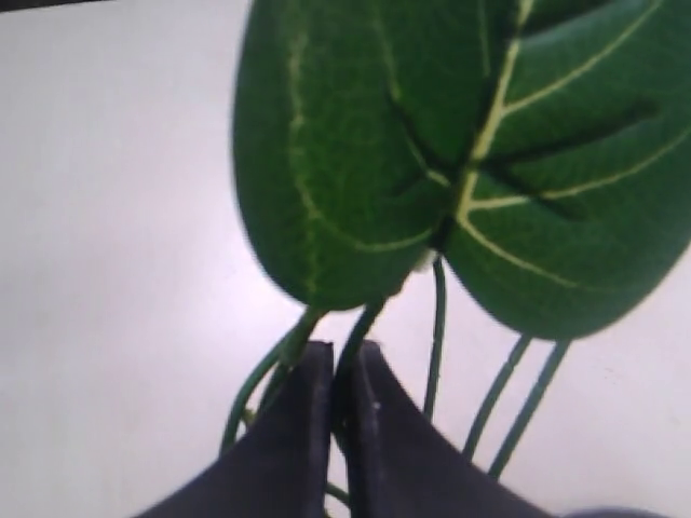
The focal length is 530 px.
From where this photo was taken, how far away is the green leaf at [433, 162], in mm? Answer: about 80 millimeters
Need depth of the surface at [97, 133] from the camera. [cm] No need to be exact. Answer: about 47 centimeters
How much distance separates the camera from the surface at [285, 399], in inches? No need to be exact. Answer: about 3 inches
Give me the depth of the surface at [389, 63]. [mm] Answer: about 70 millimeters
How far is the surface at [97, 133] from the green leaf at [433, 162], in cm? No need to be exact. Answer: about 45 centimeters
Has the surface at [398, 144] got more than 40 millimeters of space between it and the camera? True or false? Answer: true
